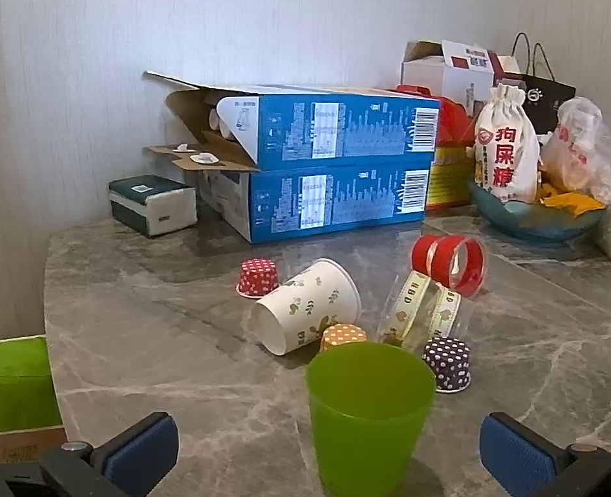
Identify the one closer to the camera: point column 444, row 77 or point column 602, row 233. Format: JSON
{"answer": "point column 602, row 233"}
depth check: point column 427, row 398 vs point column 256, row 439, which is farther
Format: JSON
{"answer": "point column 256, row 439"}
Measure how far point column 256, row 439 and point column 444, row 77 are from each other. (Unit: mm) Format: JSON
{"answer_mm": 812}
